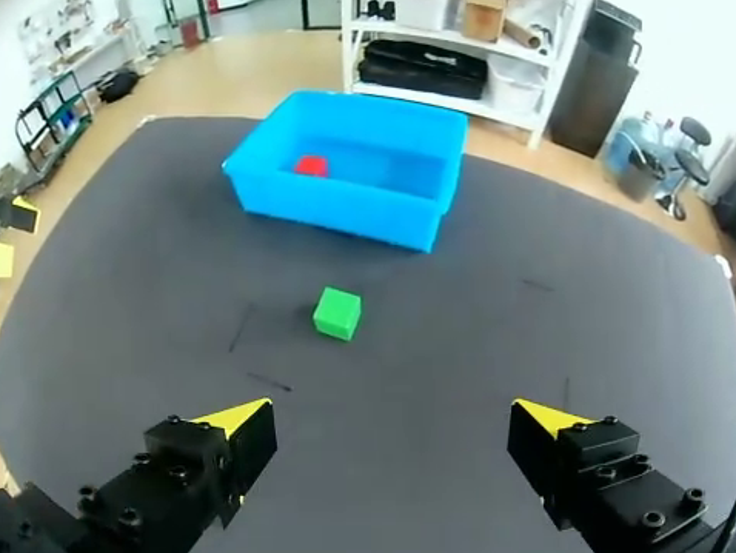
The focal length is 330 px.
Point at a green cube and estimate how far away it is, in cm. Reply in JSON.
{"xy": [339, 310], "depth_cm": 25.7}
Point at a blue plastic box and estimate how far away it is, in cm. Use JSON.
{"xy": [391, 150], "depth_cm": 39.5}
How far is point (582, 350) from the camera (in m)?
0.28
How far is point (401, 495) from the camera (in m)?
0.22
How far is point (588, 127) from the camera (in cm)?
151.0
